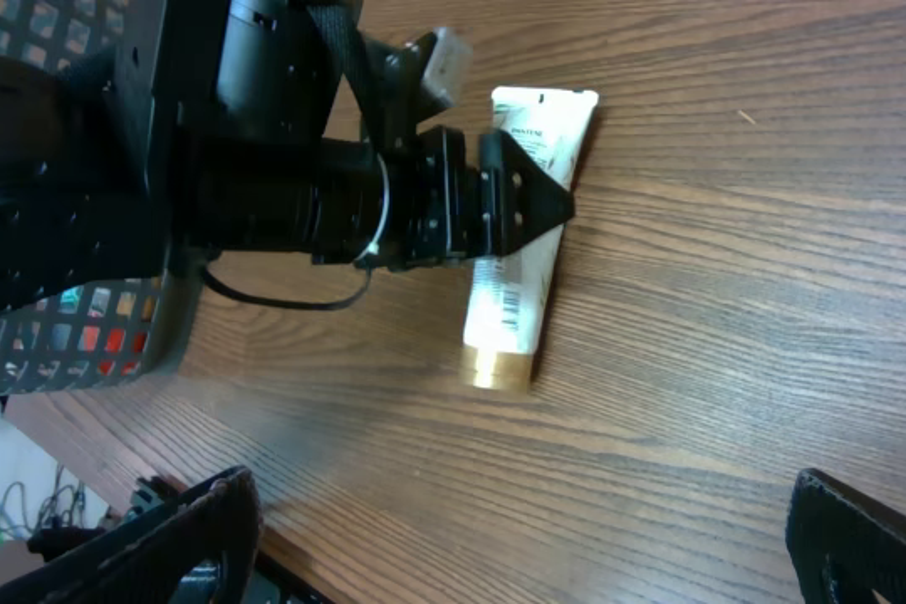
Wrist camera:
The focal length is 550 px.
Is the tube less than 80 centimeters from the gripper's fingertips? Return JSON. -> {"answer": true}
